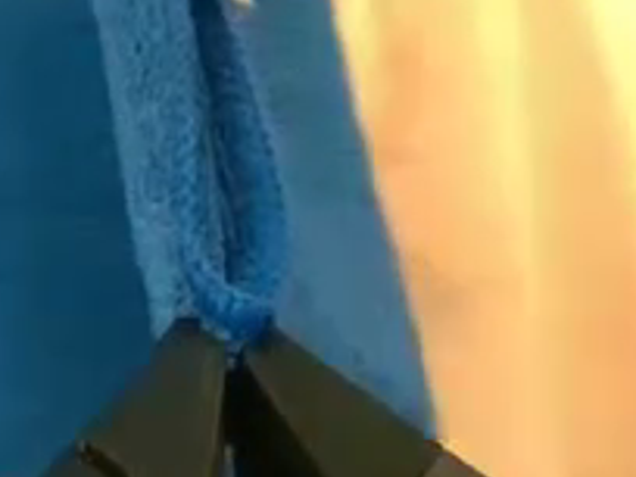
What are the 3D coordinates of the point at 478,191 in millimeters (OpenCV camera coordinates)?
(36, -11, 246)

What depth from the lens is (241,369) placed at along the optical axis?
9.3 cm

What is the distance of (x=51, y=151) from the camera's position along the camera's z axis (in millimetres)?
195

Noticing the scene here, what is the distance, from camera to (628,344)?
9.54 inches

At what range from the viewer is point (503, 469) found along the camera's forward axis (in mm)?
211

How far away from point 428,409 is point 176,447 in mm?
136

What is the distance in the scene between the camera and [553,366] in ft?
0.75

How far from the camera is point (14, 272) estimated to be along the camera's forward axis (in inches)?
7.05

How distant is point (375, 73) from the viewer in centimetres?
25.1

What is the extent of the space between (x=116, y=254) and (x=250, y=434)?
0.351ft

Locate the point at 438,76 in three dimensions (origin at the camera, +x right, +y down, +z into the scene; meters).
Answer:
(0.029, -0.041, 0.261)

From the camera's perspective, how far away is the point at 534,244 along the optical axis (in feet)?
0.81

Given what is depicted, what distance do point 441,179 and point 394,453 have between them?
0.17 metres

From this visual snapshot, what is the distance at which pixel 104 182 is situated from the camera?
197mm

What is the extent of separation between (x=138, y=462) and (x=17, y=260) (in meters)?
0.12

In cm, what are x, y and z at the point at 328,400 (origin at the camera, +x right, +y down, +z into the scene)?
(0.0, 1.3, 8.6)

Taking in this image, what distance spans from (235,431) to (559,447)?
141 millimetres
